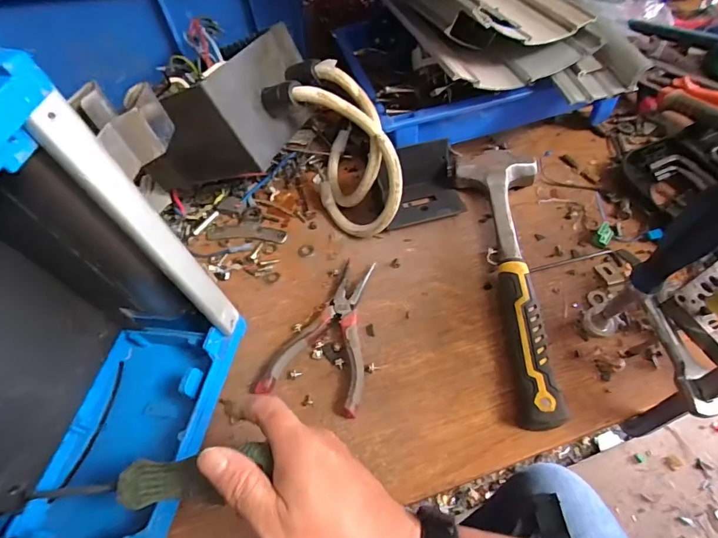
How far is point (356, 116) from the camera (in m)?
0.41
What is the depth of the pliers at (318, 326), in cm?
40.5
